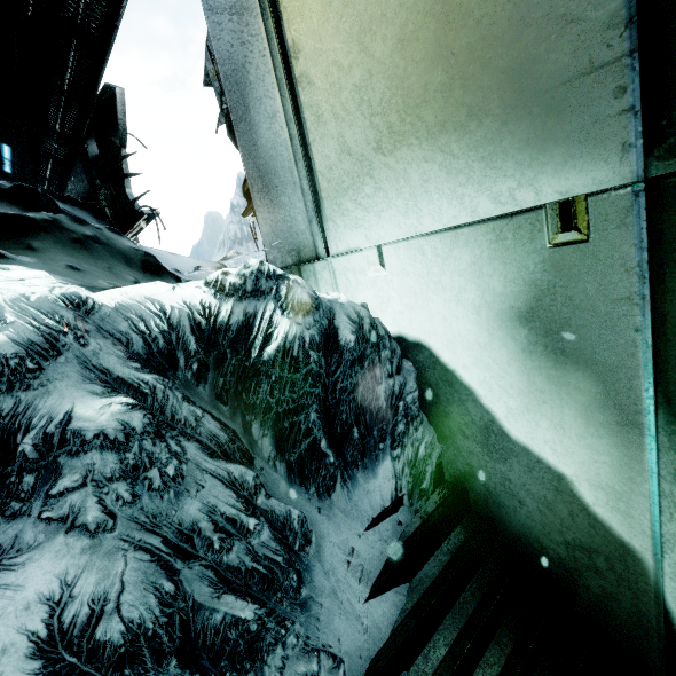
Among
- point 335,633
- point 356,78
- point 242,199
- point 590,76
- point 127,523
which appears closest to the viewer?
point 127,523

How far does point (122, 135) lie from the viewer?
580cm

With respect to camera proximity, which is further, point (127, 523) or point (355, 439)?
point (355, 439)

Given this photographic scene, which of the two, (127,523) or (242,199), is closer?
(127,523)

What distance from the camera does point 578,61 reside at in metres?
1.28

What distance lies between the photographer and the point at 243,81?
10.1 ft

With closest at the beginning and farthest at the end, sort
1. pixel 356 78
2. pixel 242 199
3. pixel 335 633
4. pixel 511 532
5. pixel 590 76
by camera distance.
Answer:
pixel 590 76 → pixel 335 633 → pixel 356 78 → pixel 511 532 → pixel 242 199

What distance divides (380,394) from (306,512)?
2.37 feet

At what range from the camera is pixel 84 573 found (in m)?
0.90

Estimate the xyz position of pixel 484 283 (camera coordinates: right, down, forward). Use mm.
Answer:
(690, -256, 1756)

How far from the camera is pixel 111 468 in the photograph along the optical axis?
3.34 ft

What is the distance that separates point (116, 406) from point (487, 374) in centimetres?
163

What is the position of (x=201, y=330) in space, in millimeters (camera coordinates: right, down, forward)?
(-574, -29, 1520)

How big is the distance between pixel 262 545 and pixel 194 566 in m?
0.27

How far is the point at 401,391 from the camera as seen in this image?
6.89ft

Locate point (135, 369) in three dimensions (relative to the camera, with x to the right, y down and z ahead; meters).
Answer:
(-0.69, 0.11, 1.23)

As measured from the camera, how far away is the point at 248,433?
157cm

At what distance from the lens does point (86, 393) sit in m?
1.07

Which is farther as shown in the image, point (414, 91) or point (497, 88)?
point (414, 91)

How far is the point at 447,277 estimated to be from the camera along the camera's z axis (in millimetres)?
1884

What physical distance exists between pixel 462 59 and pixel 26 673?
2.33 meters

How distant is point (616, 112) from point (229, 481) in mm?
1834

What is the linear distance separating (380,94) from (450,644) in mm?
2628
